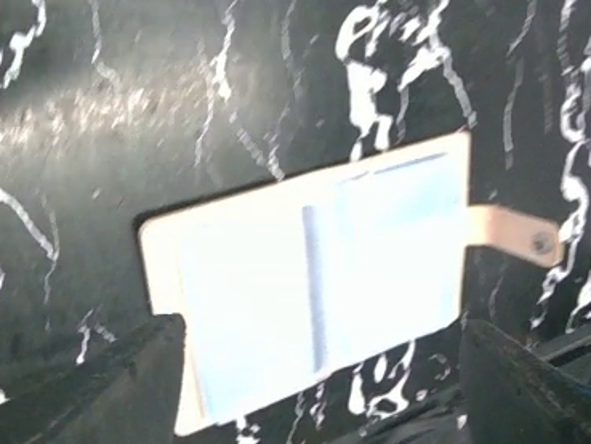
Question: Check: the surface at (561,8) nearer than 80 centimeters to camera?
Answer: yep

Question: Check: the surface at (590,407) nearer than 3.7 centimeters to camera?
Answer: nope

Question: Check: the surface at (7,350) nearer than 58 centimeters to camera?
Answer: yep

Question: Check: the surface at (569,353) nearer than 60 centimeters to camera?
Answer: yep

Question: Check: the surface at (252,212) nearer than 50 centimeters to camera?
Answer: yep

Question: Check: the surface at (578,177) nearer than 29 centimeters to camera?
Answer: nope

